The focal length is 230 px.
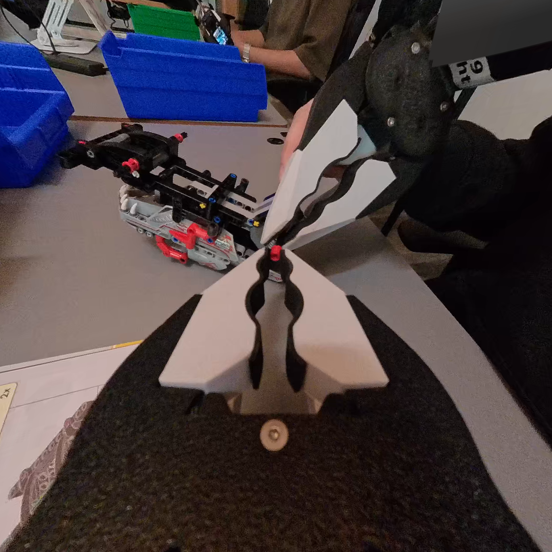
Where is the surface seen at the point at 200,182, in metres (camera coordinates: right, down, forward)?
(-0.062, -0.076, 0.189)

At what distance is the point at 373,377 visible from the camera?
0.217ft

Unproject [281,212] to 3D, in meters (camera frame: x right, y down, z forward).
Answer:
(0.004, -0.042, 0.154)

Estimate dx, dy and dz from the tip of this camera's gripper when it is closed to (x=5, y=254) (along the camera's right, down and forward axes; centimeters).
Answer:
(-25.4, -0.6, 6.5)

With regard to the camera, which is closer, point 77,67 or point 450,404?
point 450,404

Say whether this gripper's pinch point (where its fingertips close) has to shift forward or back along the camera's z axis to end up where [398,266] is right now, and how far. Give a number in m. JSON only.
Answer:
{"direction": "forward", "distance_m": 0.121}

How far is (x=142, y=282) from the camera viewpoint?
216 millimetres

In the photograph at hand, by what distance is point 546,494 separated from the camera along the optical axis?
149 millimetres

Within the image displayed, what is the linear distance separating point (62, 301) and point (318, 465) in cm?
24.0

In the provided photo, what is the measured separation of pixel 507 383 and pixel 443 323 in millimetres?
63

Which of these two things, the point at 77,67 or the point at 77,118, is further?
the point at 77,67

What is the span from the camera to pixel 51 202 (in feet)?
0.890

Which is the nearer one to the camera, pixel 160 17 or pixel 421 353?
pixel 421 353

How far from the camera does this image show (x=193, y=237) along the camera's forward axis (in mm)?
196

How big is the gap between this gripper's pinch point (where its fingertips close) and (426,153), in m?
0.125

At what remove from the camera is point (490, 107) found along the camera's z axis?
5.386 feet

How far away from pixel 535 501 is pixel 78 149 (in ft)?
1.245

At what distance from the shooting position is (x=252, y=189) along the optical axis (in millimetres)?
346

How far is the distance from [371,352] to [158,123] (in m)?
0.570

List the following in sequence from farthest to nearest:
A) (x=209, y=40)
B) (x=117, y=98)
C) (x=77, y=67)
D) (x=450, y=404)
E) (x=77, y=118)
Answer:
(x=209, y=40)
(x=77, y=67)
(x=117, y=98)
(x=77, y=118)
(x=450, y=404)

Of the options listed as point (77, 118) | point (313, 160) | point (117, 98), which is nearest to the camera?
point (313, 160)

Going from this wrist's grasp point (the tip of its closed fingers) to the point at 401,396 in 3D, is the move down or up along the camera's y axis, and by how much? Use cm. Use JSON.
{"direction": "down", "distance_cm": 4.6}

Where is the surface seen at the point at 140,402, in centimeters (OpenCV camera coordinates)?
(-3.5, 3.2, 6.0)

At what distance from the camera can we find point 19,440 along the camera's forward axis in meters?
0.135

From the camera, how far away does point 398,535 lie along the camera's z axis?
3.8 centimetres

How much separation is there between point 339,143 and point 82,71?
0.832 meters

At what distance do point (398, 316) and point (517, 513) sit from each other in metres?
0.138
